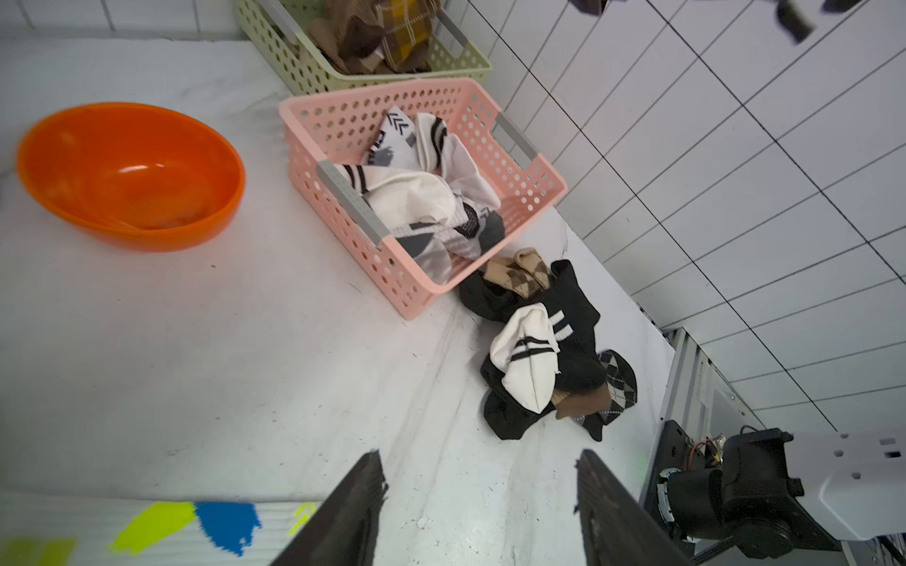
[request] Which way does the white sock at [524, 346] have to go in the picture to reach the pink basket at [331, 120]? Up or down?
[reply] up
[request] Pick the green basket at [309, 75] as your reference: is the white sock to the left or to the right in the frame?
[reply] right
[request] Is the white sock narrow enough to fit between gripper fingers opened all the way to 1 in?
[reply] No
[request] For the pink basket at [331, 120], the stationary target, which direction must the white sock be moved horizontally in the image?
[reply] left
